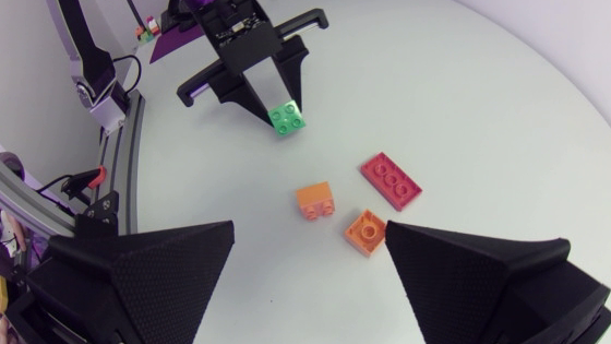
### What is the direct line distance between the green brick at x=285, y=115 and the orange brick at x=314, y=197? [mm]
Looks like 94 mm.

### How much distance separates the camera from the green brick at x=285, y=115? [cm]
Close to 26.0 cm.

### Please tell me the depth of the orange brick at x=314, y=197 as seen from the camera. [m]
Roughly 0.227 m from the viewpoint.

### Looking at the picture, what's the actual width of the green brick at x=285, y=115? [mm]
The green brick at x=285, y=115: about 31 mm.

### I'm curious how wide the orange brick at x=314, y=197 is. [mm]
30 mm

